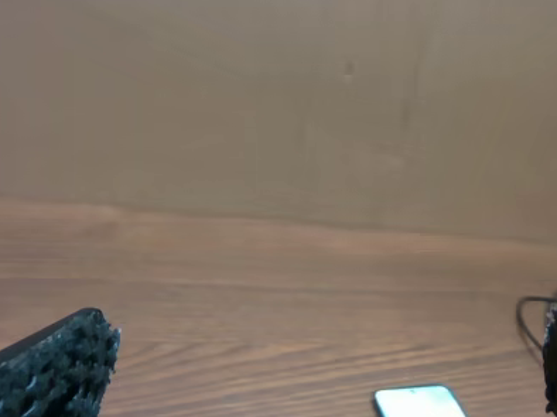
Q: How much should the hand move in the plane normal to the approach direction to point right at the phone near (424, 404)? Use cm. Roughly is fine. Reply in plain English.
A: Aligning the claw with the phone near (424, 404) in the end effector's frame takes 8 cm right and 28 cm down.
